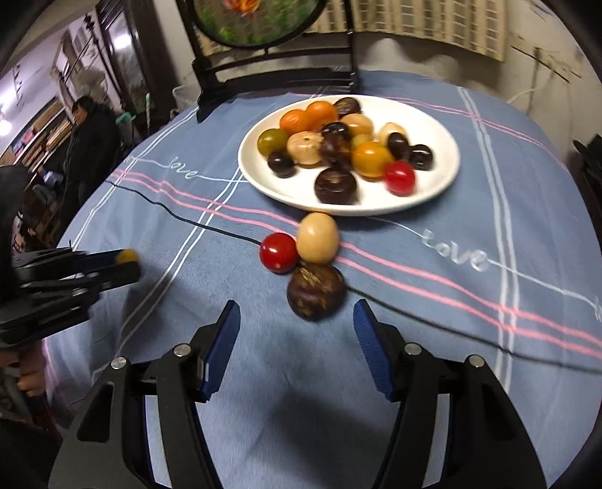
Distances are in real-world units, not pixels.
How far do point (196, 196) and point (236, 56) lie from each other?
3.952 feet

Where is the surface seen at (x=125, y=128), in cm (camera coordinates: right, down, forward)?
(-146.5, -99.6, 135.4)

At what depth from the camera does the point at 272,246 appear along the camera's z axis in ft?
0.584

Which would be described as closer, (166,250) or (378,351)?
(378,351)

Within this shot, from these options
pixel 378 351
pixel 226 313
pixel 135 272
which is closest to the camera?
pixel 378 351

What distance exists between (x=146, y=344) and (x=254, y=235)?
0.492 feet

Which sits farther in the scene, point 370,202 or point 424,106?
point 424,106

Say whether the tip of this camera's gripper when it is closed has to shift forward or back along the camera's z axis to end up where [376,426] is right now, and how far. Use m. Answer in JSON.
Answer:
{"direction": "back", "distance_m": 0.021}

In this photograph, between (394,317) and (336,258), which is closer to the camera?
(394,317)

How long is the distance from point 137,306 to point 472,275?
0.314m

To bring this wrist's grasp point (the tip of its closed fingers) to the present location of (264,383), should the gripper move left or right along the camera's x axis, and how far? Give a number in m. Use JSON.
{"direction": "left", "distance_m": 0.025}

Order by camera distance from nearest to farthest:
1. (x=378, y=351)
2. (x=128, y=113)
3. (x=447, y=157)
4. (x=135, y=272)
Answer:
1. (x=378, y=351)
2. (x=135, y=272)
3. (x=447, y=157)
4. (x=128, y=113)

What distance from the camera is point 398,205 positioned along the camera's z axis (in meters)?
0.163

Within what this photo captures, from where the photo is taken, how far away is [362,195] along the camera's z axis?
0.211 meters

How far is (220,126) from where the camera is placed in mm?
379

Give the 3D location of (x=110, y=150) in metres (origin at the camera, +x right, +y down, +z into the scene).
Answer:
(-1.439, -0.731, 1.214)

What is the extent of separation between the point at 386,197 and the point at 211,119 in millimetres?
402

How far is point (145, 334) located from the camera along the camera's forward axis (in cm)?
17.2

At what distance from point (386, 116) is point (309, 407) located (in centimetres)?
35.1

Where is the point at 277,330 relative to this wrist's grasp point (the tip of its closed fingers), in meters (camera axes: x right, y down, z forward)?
(-0.017, 0.026, 0.034)

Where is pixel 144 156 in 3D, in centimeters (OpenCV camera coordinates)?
(-32.5, -18.9, 38.3)

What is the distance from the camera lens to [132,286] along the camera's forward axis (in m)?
0.207

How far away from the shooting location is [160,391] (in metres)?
0.051

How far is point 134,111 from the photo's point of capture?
1242mm

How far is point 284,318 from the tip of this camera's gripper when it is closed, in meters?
0.044

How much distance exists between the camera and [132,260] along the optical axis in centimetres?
16.4
